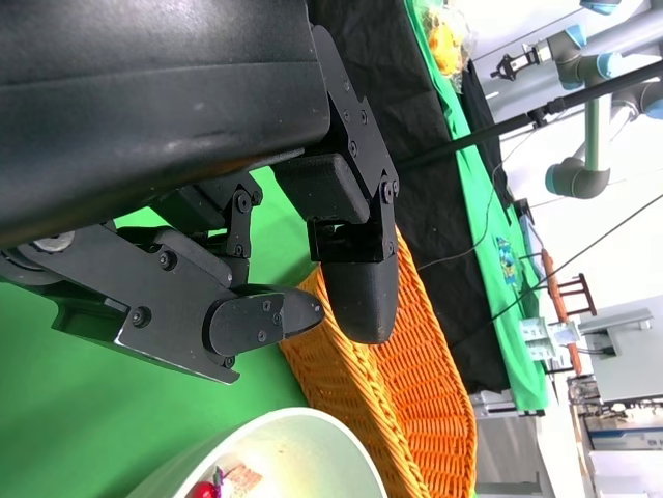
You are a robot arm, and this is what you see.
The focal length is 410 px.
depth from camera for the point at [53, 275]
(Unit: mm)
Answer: approx. 68 mm
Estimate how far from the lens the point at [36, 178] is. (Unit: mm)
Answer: approx. 47 mm
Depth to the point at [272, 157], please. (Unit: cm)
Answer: approx. 7.8 cm
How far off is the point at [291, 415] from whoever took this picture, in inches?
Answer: approx. 8.8 in
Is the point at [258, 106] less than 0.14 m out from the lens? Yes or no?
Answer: yes
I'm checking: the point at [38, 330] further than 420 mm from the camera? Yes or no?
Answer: no
